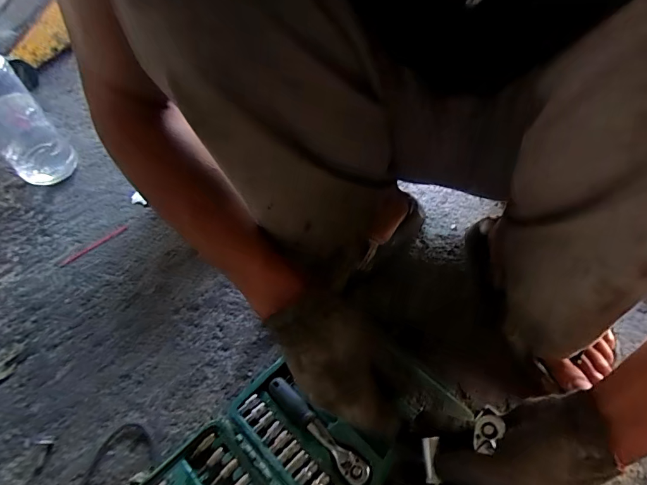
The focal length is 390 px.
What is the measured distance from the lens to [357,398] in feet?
0.993

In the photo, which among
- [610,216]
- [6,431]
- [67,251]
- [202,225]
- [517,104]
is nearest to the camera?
[610,216]

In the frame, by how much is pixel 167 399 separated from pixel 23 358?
10.36 inches

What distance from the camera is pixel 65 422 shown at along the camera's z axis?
1.663ft

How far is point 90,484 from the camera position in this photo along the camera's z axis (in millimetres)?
448

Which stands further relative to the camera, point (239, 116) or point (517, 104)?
point (517, 104)

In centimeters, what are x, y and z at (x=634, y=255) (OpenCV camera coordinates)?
(18.9, 0.8, 22.8)

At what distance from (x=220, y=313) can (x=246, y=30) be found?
42.9 centimetres

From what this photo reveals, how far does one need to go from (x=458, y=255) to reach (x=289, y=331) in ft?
1.162

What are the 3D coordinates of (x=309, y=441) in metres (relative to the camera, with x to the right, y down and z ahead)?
(-0.014, 0.220, 0.413)

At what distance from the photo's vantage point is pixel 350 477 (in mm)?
386

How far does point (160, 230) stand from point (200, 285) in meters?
0.153

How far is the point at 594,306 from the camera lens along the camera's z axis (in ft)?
0.896

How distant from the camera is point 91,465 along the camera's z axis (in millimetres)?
462

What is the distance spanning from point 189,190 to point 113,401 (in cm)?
34.3

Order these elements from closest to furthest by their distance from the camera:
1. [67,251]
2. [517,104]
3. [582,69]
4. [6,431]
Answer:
1. [582,69]
2. [517,104]
3. [6,431]
4. [67,251]

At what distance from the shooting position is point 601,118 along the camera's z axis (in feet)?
0.636

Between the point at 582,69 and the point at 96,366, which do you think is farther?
the point at 96,366

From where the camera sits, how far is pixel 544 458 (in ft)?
0.836

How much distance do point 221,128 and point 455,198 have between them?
49.3 centimetres

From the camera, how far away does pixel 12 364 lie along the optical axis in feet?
1.930

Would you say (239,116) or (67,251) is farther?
(67,251)

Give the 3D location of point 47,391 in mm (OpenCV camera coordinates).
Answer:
(-378, 207, 541)
